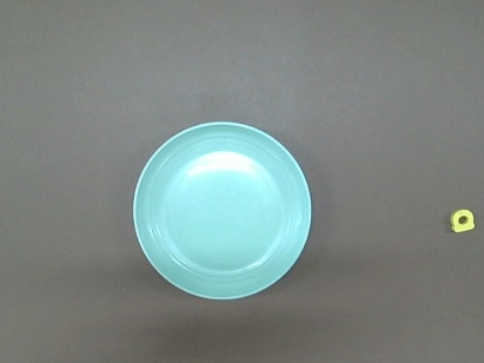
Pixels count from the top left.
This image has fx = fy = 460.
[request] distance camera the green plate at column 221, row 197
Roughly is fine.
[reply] Estimated at 53cm.
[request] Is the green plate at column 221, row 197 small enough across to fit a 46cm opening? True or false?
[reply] True.
